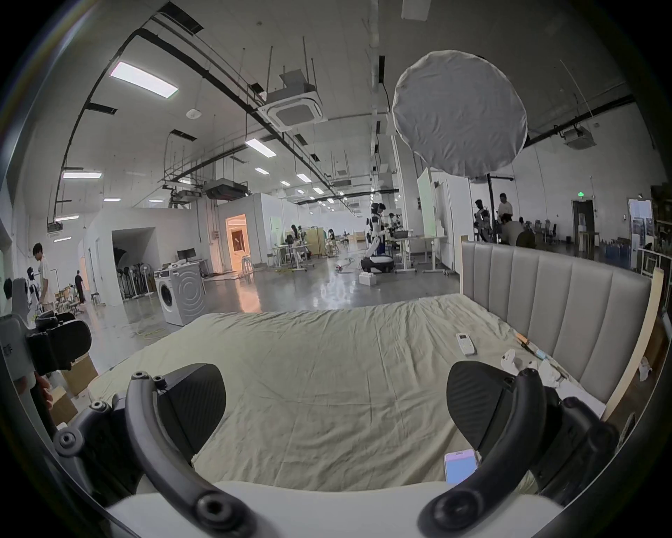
> which one is more distant the point at (309, 292) or the point at (297, 333)
The point at (309, 292).
> Compute the depth of the point at (267, 108) in camera coordinates.
About 2.47m.
> distance camera the point at (310, 171)
About 7.48m.
> Guess how far the point at (266, 296) is from the lens.
About 3.68m.
> What's the distance to the point at (253, 319) from the camera position?
About 1.20m.
